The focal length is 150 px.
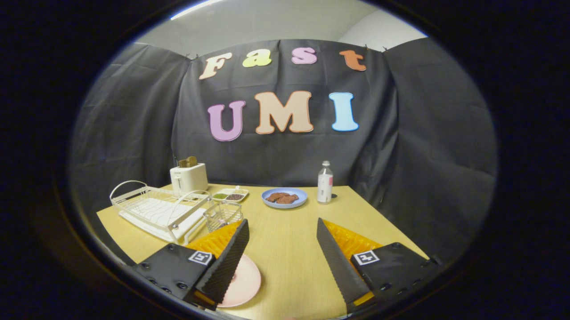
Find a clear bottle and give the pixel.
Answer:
[325,182]

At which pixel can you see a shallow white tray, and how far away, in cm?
(230, 194), 62.4 cm

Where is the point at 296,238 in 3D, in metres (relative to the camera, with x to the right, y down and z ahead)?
(0.019, 0.224, 0.348)

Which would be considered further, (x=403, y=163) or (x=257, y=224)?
(x=403, y=163)

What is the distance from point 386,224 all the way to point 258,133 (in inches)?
32.95

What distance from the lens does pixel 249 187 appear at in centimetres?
78.8

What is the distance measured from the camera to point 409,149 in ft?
2.048

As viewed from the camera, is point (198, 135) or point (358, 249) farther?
point (198, 135)

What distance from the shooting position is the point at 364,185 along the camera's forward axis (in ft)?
2.628

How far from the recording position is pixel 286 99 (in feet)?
2.675

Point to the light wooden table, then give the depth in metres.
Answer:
(289, 249), 0.298 metres

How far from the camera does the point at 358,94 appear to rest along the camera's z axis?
2.464 feet

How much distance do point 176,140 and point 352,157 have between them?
1260 mm

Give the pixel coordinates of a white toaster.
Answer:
[189,177]

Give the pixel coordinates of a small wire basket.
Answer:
(222, 214)

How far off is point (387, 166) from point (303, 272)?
2.671 ft

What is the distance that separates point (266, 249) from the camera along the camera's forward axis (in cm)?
29.5

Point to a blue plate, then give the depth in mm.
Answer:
(285, 198), 606 mm

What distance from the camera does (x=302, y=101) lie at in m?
0.811

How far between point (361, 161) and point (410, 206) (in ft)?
1.479

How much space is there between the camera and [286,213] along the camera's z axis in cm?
49.4

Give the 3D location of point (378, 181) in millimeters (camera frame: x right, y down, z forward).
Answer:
(533, 106, 757)

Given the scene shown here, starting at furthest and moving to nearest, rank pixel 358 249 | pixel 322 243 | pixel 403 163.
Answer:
pixel 403 163
pixel 322 243
pixel 358 249
